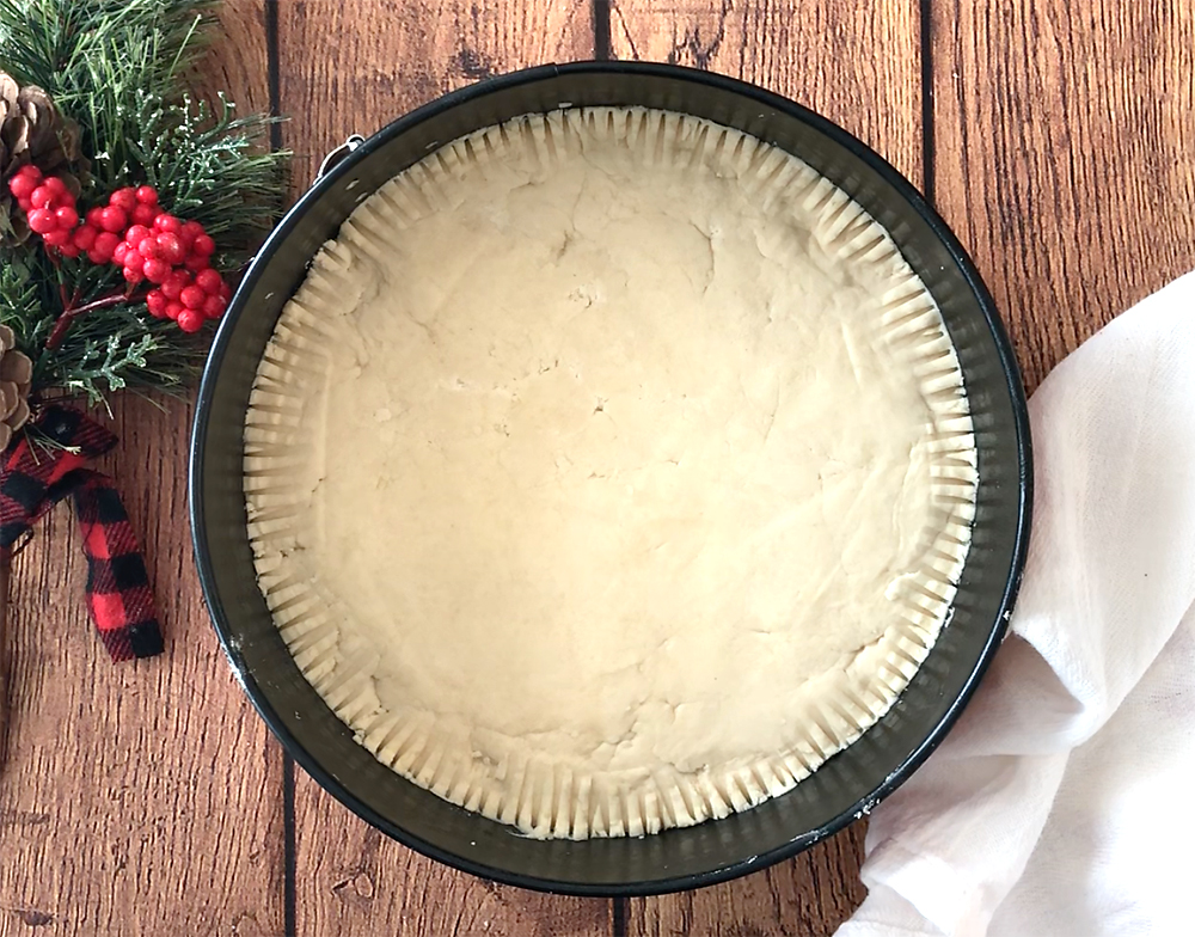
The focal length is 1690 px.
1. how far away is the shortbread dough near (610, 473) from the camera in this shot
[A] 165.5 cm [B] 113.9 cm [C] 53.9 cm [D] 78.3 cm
[C] 53.9 cm
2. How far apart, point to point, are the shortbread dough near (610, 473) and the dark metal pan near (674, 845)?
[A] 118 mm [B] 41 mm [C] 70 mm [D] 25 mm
[A] 118 mm
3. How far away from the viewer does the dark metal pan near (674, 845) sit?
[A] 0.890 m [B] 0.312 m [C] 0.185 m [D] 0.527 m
[D] 0.527 m
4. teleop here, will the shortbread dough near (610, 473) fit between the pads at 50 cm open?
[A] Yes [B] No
[A] Yes
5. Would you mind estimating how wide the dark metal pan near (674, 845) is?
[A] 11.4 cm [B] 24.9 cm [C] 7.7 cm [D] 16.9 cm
[B] 24.9 cm
